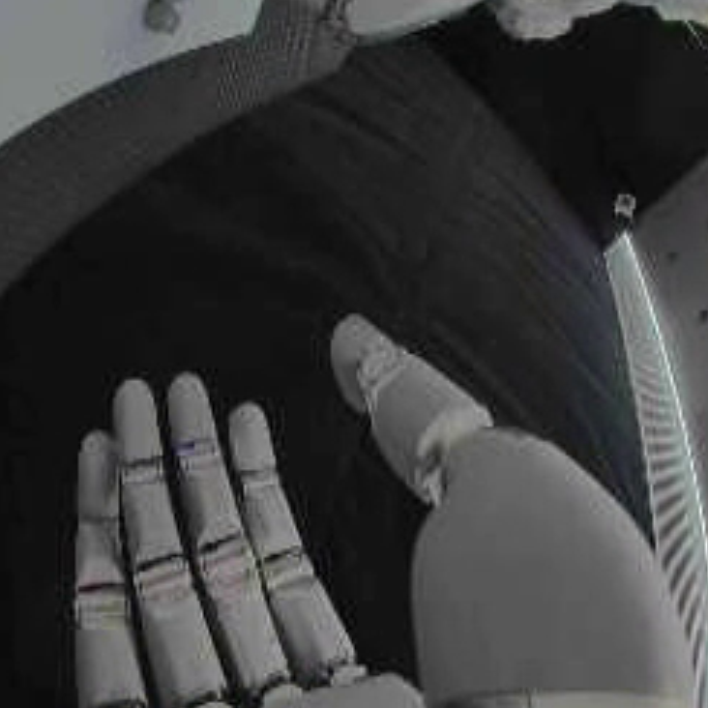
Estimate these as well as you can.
how far away is point (674,407) from the camera in this shot
[m]
Approximately 1.53 m.
Tell me the distance between the camera and point (91,120). [m]
Approximately 0.23 m.
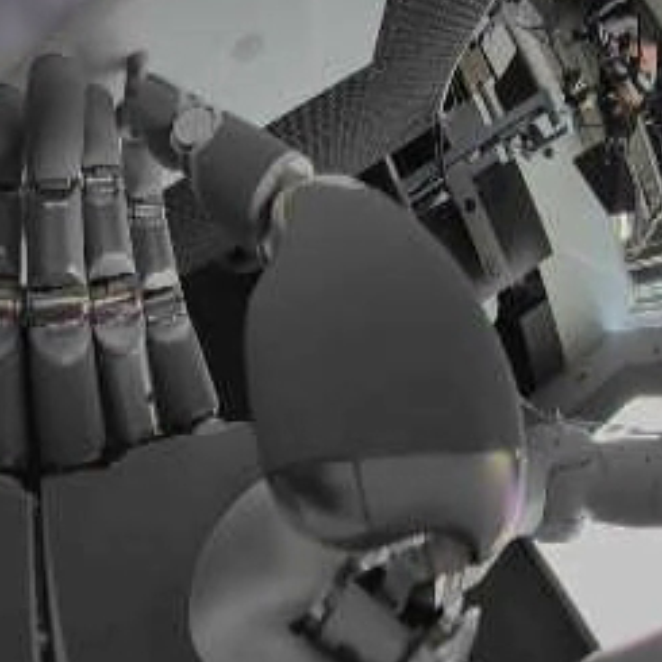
how far away is point (112,79) from the camera in this shot
[m]
Approximately 0.10 m.
Tell me the distance between the camera and point (544,168). [m]
Approximately 2.82 m.
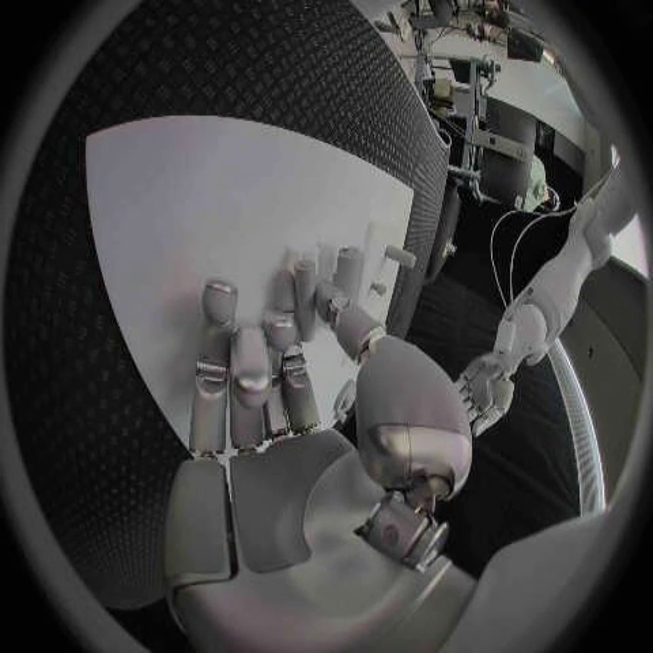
how far away is point (384,174) from the camera in this shot
[m]
Approximately 0.18 m.
Tell me the distance between the camera and point (275,242). [m]
Approximately 0.12 m.
